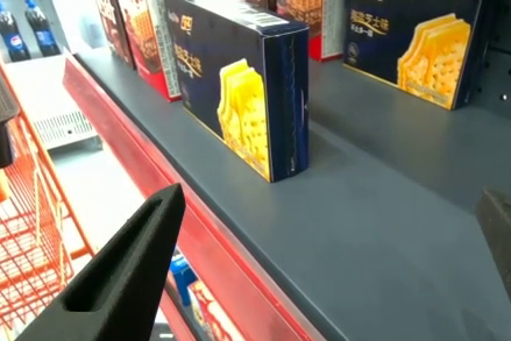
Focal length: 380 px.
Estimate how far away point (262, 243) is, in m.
0.247
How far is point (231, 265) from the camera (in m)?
0.244
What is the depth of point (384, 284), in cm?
22.5
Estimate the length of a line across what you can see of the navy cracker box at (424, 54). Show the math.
True size ≈ 16.1 cm
Edges: (345, 54), (482, 54)
Apparent size = 482 − 345 = 137 px
